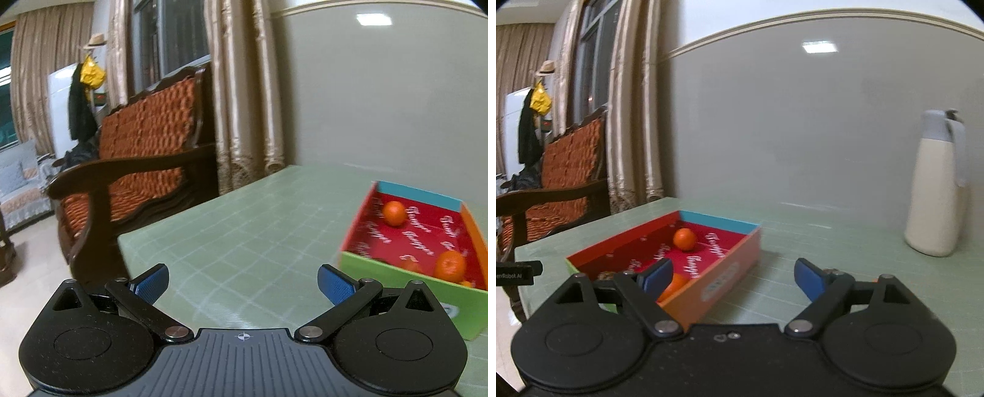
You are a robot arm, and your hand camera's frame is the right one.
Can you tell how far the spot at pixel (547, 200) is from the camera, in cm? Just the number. 58.7
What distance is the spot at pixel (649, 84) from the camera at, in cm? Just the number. 66.3
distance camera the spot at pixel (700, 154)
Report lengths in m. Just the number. 0.706
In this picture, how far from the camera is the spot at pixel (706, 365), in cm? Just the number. 4.3
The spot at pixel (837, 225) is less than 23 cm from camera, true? nope
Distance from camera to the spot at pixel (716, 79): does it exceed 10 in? yep
